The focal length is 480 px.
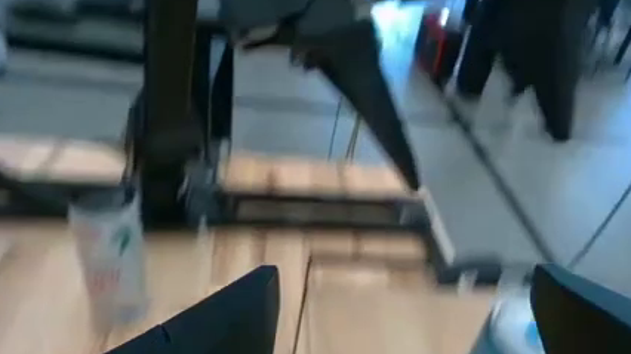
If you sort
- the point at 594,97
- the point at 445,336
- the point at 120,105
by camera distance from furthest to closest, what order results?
the point at 594,97
the point at 120,105
the point at 445,336

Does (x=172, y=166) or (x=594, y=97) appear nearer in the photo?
(x=172, y=166)

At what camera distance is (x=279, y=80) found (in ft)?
10.141

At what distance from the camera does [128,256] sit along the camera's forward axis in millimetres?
470

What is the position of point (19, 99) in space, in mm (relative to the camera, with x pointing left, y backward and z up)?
(1400, -2466, 364)

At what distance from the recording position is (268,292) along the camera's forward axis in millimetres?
95

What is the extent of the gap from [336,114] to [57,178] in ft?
7.206

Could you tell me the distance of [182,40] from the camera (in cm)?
50.4

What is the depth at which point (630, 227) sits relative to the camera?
2280 mm

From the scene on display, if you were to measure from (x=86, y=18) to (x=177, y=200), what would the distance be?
1.918 ft

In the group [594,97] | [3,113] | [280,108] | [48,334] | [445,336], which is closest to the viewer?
[445,336]

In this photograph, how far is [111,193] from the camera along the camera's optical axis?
464 mm

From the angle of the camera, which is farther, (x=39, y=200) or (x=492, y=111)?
(x=492, y=111)

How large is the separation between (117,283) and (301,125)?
86.96 inches

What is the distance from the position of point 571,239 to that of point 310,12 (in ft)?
7.655

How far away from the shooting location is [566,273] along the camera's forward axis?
92 mm

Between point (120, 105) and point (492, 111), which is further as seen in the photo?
point (492, 111)

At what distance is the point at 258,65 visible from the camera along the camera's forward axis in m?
3.255

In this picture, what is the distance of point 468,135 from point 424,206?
231.9cm

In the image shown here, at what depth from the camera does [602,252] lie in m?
2.093

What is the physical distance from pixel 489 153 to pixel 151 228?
96.26 inches

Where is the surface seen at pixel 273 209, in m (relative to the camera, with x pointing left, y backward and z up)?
(0.058, -0.696, -0.047)

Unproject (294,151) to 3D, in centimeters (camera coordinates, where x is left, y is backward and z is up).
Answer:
(9.8, -240.7, 12.1)
